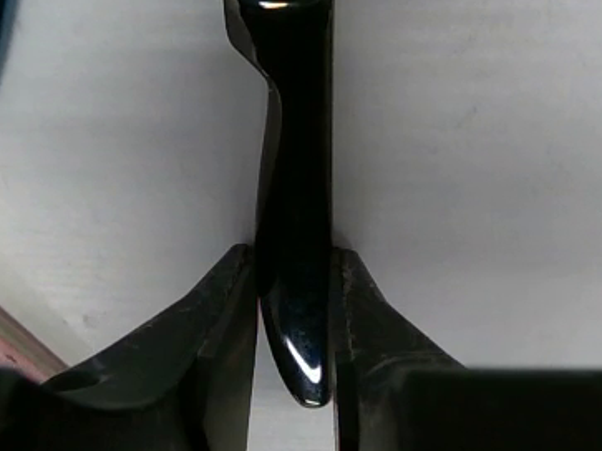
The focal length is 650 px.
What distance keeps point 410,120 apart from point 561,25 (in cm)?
3.2

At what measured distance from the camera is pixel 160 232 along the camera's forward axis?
14.7cm

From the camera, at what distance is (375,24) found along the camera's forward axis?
0.375 feet

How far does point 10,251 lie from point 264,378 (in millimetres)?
82

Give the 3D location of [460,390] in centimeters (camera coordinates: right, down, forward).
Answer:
(0.8, 0.8, 3.4)

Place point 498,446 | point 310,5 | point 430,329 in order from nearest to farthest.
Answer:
1. point 498,446
2. point 310,5
3. point 430,329

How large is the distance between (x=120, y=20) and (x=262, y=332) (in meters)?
0.062

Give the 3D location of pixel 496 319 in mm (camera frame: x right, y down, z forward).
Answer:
(48, 23, 160)

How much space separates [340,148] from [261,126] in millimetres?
17

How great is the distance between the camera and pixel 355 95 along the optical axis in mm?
123

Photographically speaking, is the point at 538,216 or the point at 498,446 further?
the point at 538,216

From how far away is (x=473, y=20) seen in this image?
0.113m

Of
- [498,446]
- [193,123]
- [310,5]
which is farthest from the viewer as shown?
[193,123]

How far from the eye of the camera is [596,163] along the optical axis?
13.0 centimetres

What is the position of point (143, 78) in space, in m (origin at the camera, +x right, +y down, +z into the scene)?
(-0.030, -0.028, 0.123)

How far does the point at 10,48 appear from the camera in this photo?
0.121 m

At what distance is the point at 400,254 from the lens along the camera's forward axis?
148 millimetres

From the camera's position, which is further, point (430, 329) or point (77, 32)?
point (430, 329)

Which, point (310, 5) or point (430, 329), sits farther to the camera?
point (430, 329)

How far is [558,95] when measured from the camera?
0.121 metres

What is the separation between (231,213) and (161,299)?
0.033 m

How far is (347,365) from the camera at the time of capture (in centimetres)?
8.2

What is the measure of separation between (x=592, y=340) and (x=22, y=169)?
0.462 feet
